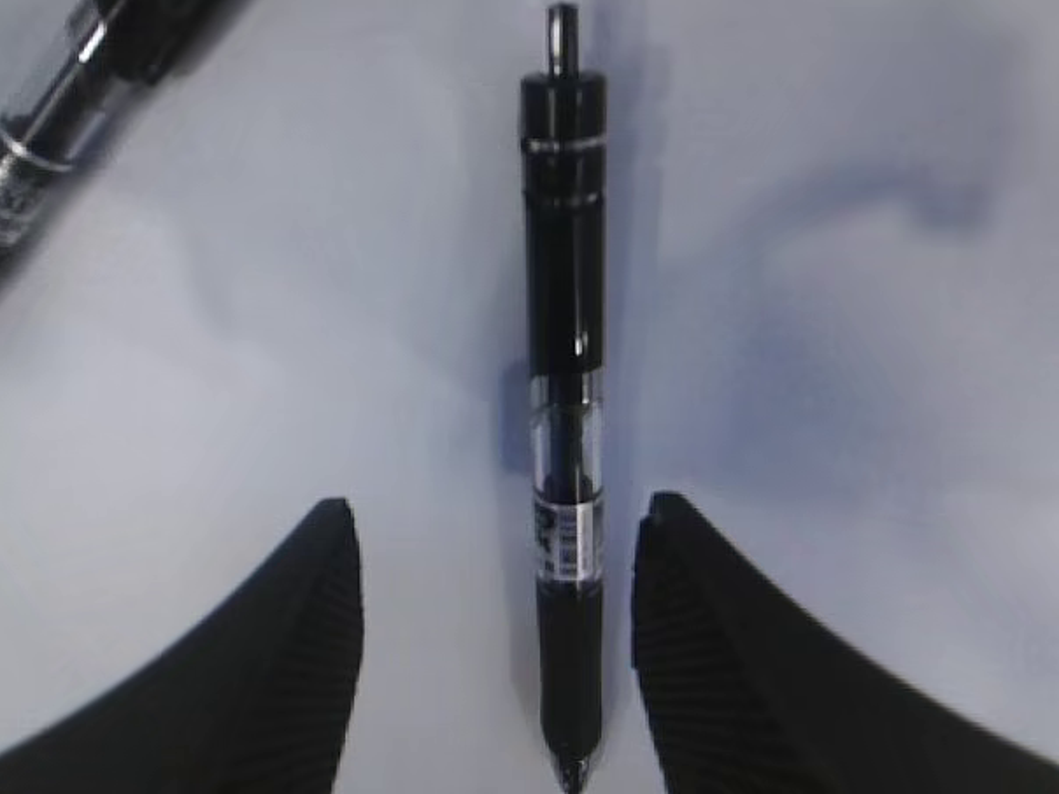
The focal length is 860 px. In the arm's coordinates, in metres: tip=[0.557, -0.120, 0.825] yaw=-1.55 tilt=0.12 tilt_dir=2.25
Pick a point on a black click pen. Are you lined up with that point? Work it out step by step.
Black click pen: at (144, 6)
Where the gripper would land: (506, 414)
Gap right in the image ≈ -0.049 m
Gap up in the image ≈ 0.064 m
Image right, in the arm's axes = (cos(yaw), sin(yaw)) = (cos(-1.55), sin(-1.55)) = (0.021, -1.000)
Image up, in the arm's axes = (-sin(yaw), cos(yaw)) = (1.000, 0.021)
Move = gap right × image right + gap up × image up = -0.049 × (0.021, -1.000) + 0.064 × (1.000, 0.021) = (0.063, 0.050) m
Target = tip + move = (0.557, -0.120) + (0.063, 0.050) = (0.620, -0.070) m
Length of the move = √(0.063² + 0.050²) = 0.080 m
Lined up (within 0.02 m)? 0.080 ≥ 0.02, so no
